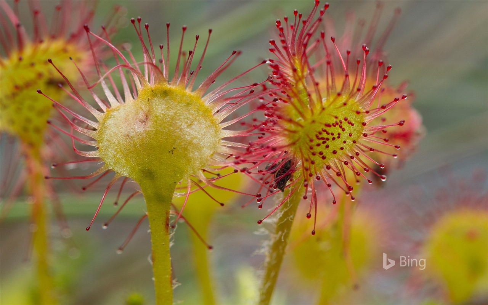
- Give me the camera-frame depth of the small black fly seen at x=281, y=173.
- 5.4 centimeters
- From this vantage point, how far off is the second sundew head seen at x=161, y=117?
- 5.2 centimeters
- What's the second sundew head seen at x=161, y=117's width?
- 1.4 centimeters
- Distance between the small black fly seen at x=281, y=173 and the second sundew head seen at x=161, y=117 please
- 0.9 centimeters
